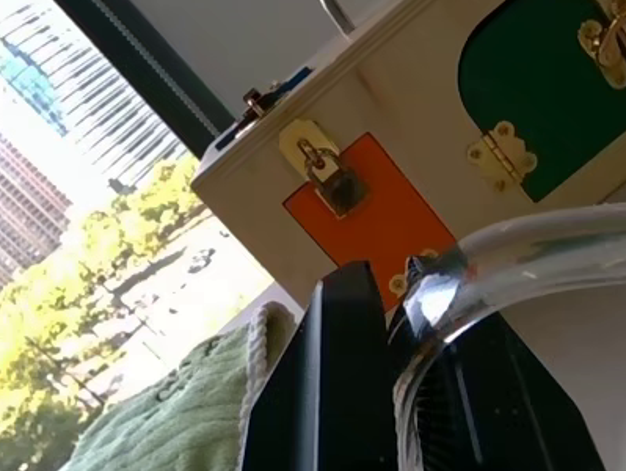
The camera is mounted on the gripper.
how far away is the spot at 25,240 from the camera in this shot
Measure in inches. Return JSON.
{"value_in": 40.9}

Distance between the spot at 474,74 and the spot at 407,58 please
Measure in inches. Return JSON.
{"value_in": 1.1}

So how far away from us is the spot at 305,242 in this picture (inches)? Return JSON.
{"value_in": 9.9}

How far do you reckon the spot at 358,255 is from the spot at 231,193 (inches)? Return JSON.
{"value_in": 2.3}

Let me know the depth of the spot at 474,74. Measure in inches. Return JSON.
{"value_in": 9.6}

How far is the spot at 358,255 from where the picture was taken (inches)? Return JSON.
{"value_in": 10.0}

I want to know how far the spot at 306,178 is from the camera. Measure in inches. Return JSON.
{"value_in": 9.7}

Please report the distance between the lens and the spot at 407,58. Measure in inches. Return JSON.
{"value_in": 9.5}

